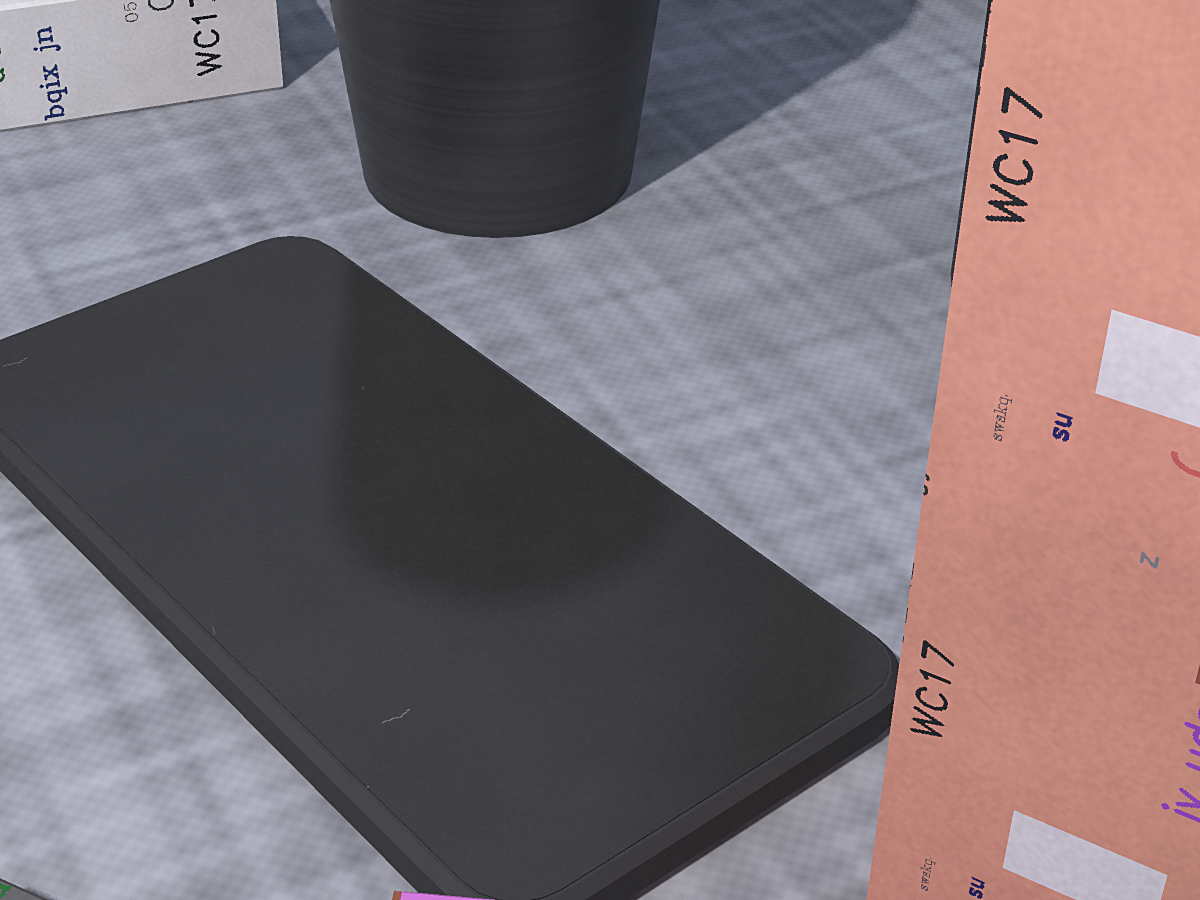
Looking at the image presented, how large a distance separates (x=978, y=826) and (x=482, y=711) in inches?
4.04

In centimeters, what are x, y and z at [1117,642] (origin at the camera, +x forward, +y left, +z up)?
(16.7, -4.2, -1.6)

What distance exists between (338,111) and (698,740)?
204 mm

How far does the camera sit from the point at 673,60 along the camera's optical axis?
0.452 m

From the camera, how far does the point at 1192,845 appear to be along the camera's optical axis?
0.569 feet

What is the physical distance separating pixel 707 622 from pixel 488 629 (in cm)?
3.1

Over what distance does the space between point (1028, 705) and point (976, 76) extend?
0.295 metres

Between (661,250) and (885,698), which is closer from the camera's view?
(885,698)

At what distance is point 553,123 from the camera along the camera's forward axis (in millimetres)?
375

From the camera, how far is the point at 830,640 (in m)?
0.288

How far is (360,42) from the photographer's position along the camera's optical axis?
374 mm

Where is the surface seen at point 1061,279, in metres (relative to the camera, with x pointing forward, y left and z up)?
(0.152, -0.034, 0.013)

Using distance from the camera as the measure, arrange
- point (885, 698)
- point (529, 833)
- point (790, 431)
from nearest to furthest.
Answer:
1. point (529, 833)
2. point (885, 698)
3. point (790, 431)

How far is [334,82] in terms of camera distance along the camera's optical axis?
17.36 inches

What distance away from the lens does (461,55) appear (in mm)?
363

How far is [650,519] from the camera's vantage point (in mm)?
309

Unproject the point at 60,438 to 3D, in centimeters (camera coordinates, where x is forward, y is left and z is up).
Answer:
(32.3, 8.5, 0.2)

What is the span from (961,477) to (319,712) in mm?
131

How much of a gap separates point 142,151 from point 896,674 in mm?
208

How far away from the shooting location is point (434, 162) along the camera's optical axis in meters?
0.381

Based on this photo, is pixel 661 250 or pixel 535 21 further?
pixel 661 250

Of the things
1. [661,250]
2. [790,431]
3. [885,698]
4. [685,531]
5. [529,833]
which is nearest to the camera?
[529,833]
